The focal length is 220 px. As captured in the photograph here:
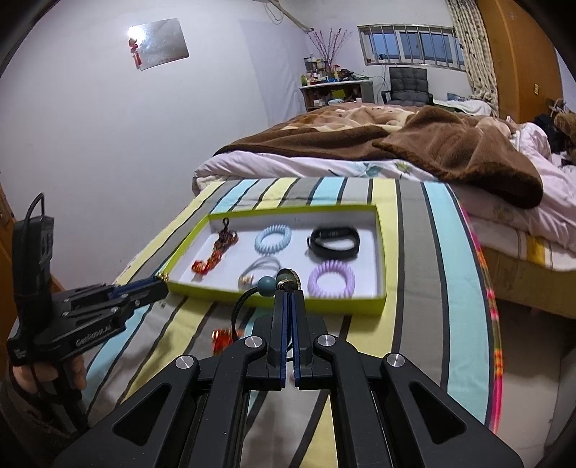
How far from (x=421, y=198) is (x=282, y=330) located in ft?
1.144

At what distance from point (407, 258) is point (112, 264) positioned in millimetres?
1478

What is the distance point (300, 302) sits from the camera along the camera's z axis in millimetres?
106

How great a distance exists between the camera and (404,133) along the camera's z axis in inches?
22.94

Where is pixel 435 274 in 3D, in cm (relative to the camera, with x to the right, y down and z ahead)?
(16.9, 3.6, 20.8)

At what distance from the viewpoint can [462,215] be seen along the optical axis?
25.4cm

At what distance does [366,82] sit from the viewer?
1827mm

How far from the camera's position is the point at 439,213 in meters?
0.280

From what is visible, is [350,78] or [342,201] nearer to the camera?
[342,201]

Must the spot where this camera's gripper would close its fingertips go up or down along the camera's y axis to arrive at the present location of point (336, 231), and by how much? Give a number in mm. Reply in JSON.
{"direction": "up", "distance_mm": 50}

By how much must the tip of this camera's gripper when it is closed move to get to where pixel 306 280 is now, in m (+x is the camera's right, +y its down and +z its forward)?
(0.022, 0.007, 0.123)

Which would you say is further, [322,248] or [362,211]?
[362,211]

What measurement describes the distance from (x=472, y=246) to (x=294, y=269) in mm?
238

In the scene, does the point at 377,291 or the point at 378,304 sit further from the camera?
the point at 377,291

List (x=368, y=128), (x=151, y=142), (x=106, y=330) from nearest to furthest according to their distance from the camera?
(x=106, y=330)
(x=368, y=128)
(x=151, y=142)

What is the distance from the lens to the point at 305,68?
6.724ft

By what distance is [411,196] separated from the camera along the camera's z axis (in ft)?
1.082

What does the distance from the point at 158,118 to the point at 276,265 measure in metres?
1.378

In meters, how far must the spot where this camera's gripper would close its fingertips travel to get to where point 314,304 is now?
0.082

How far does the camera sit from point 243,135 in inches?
65.72

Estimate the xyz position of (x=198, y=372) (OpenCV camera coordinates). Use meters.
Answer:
(-0.031, 0.045, 0.063)

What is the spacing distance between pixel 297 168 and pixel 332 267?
1.468 feet

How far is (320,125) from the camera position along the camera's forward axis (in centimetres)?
87.1

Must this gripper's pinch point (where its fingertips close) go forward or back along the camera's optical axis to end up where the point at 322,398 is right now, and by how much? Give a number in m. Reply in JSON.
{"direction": "forward", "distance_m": 0.020}

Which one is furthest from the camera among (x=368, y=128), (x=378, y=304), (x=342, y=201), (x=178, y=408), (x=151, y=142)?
(x=151, y=142)

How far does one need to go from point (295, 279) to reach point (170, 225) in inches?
16.05

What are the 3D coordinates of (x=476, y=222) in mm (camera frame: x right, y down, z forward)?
(456, -46, 384)
